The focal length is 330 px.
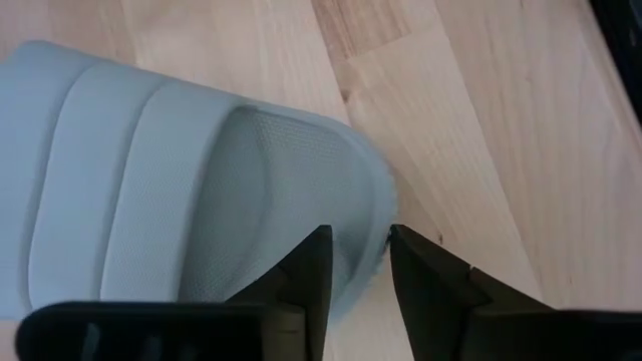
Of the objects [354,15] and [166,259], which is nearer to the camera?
[166,259]

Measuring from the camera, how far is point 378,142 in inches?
5.34

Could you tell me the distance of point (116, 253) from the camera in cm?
10.2

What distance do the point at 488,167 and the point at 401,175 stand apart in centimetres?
3.3

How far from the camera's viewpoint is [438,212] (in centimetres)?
12.9

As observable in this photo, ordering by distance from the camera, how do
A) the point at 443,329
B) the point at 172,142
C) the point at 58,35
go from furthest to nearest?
the point at 58,35, the point at 172,142, the point at 443,329

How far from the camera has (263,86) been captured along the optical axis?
0.148m

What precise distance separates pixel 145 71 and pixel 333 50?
0.247ft

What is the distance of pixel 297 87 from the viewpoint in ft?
0.475

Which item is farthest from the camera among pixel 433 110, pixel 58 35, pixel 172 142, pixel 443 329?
pixel 58 35

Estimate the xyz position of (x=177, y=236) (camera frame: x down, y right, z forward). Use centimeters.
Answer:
(1.6, -4.6, 10.1)

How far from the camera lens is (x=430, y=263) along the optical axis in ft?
0.244

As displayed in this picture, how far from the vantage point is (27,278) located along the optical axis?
105 mm

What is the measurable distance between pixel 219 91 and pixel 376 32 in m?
0.073

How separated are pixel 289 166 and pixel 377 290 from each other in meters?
0.063

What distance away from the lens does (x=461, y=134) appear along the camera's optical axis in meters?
0.128

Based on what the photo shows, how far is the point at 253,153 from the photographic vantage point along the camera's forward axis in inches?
4.46

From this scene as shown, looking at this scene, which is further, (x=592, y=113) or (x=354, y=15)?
(x=354, y=15)

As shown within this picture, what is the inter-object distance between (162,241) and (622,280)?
0.520 feet

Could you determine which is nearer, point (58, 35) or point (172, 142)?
point (172, 142)

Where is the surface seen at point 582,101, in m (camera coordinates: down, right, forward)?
(-0.031, 0.096, 0.119)

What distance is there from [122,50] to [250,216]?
12.4 centimetres

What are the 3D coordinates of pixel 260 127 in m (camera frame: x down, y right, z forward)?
(-0.020, -0.022, 0.113)
